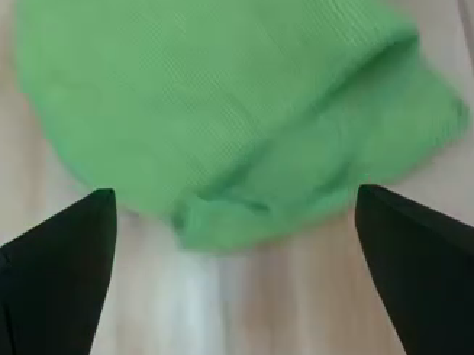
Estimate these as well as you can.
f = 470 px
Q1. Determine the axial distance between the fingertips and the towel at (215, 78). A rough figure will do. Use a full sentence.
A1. Along where the gripper points, the separation between its tips and the towel at (215, 78) is 10cm.

